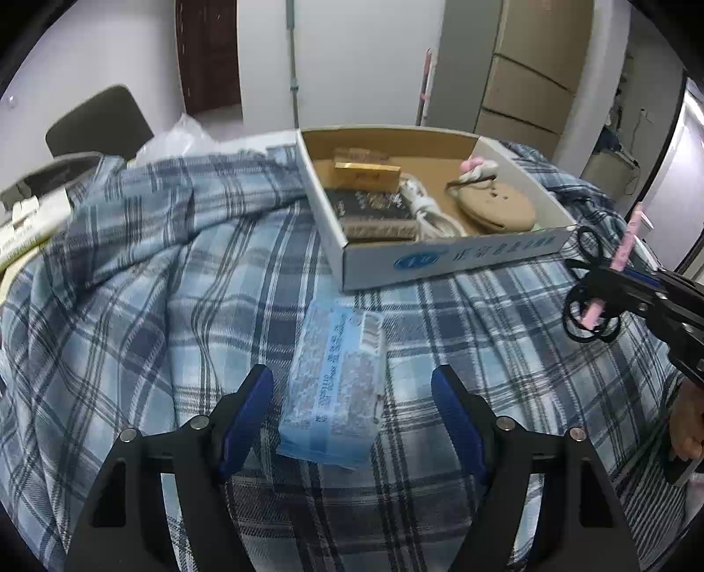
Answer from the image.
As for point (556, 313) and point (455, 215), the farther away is point (455, 215).
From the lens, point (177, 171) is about eighteen centimetres away.
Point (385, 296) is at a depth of seventeen centimetres.
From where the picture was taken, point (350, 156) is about twenty-two centimetres away.
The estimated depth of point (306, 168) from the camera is eighteen centimetres.
